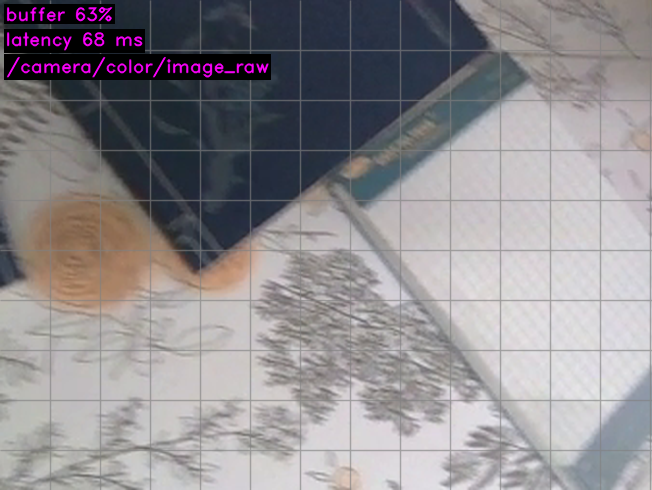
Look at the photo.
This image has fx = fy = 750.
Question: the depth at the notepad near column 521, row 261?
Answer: 27.8 cm.

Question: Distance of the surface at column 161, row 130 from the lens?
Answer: 25.3 cm.

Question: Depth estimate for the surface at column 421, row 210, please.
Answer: 27.2 cm.

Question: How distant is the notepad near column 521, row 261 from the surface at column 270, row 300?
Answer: 9.3 cm.

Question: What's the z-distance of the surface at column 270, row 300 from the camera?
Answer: 26.3 cm.

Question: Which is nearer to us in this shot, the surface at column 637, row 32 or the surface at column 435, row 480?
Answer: The surface at column 435, row 480.

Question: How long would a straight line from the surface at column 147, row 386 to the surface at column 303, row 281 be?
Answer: 6.4 cm.

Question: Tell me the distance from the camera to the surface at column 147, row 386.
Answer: 24.7 cm.

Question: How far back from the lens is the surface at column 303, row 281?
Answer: 26.8 cm.

